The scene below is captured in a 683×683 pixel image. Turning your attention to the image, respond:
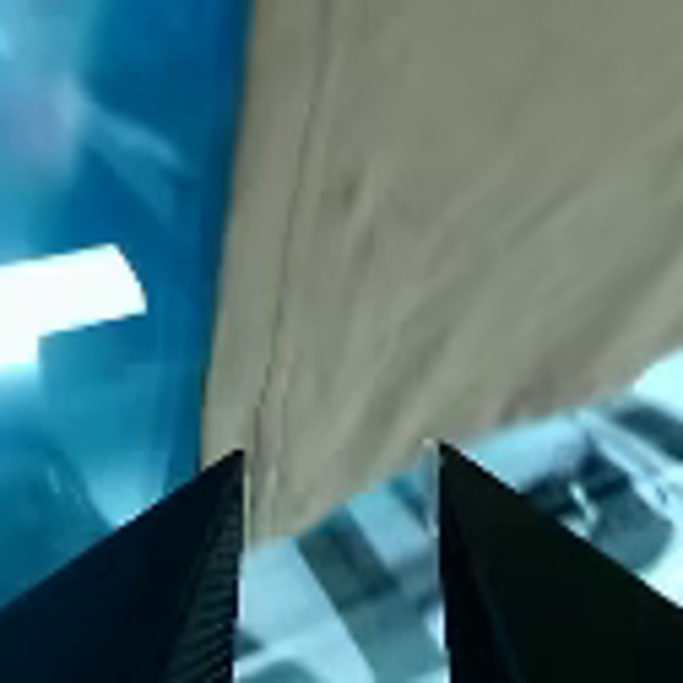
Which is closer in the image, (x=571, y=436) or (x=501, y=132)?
(x=501, y=132)

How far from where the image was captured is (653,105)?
1.097ft

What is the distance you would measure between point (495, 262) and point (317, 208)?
72mm

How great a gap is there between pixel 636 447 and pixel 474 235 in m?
0.15

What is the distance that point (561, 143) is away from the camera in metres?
0.32

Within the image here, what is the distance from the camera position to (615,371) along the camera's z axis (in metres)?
0.41

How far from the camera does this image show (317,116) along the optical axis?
26.4 cm

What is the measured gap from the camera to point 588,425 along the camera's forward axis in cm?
41.9

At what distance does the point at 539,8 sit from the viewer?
285 mm

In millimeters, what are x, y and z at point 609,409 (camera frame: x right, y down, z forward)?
(86, 22, 421)

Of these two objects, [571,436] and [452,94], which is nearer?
[452,94]

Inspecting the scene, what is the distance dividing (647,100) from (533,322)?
71 millimetres

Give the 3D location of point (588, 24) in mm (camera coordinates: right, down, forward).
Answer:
(57, -73, 299)

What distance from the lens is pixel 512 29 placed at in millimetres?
284

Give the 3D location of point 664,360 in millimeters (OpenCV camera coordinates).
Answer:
(104, 6, 422)

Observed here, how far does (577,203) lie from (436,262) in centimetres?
4.6

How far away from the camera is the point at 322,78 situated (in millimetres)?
258

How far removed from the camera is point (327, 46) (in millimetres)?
253

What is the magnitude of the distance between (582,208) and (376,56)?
0.10 meters

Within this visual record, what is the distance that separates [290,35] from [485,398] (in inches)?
6.20
